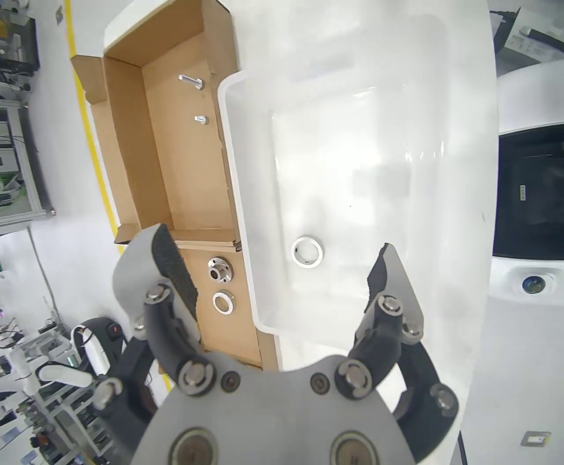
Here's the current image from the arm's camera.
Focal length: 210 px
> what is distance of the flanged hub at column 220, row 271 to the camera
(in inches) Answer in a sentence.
That's 15.4 inches.
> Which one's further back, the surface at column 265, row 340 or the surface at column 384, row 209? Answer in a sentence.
The surface at column 265, row 340 is more distant.
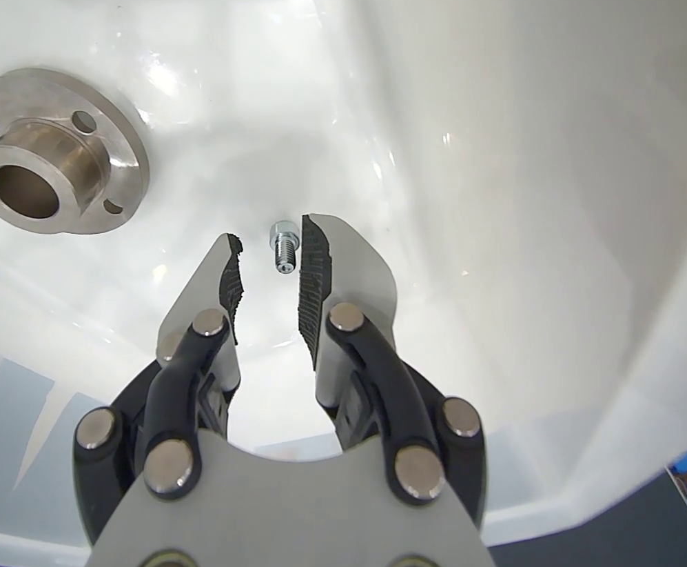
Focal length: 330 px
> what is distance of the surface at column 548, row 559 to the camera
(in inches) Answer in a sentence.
That's 28.4 inches.
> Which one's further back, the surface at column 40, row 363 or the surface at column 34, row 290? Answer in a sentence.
The surface at column 40, row 363 is more distant.
